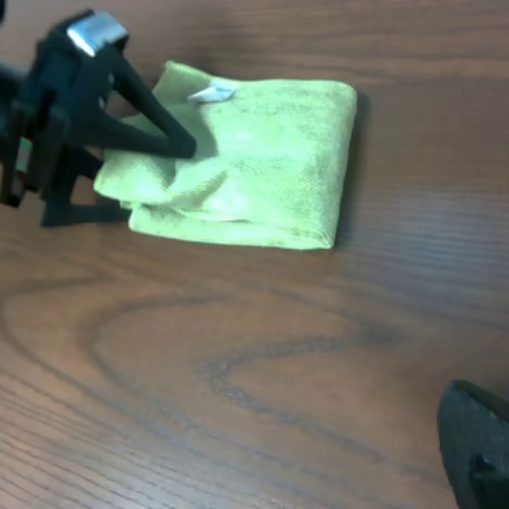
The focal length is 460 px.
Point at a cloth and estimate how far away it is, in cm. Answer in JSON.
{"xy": [252, 195], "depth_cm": 26.6}
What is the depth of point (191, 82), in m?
0.325
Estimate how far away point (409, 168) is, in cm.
28.4
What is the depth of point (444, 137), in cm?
28.5
